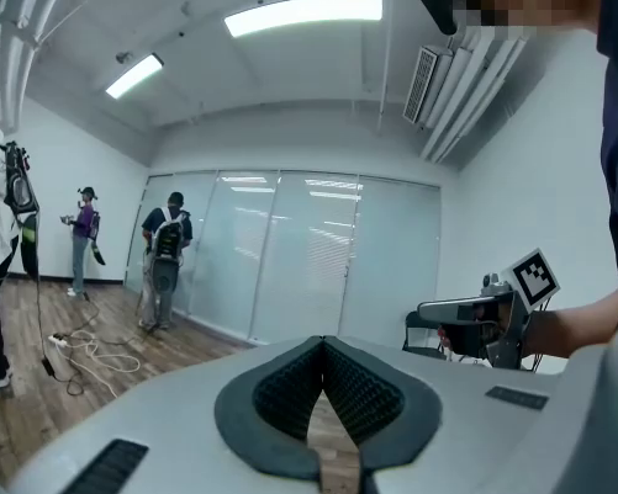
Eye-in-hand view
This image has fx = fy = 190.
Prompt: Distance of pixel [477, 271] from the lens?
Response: 1520 millimetres.

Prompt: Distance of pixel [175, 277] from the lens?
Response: 2025 millimetres.

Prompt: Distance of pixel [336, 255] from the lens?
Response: 2218 millimetres.

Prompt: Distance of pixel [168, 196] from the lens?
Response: 2994 millimetres.

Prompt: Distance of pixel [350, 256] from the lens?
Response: 2187 millimetres.

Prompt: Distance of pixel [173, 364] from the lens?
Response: 1353 millimetres.

